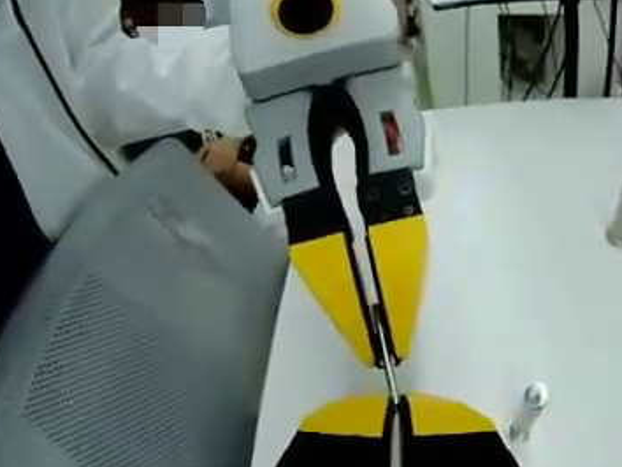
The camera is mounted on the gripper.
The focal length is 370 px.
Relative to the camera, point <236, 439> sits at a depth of 269 millimeters.
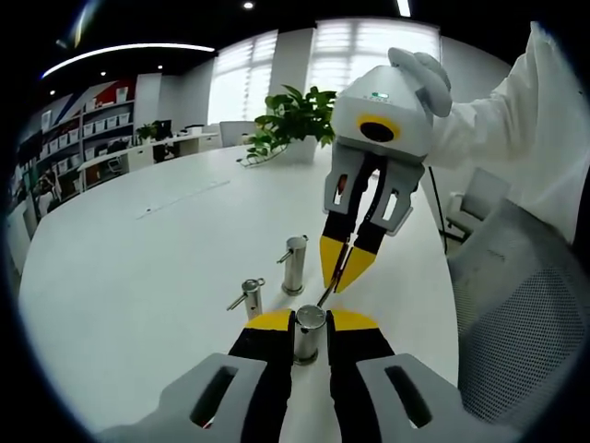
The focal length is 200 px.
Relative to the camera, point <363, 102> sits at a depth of 91 millimeters.
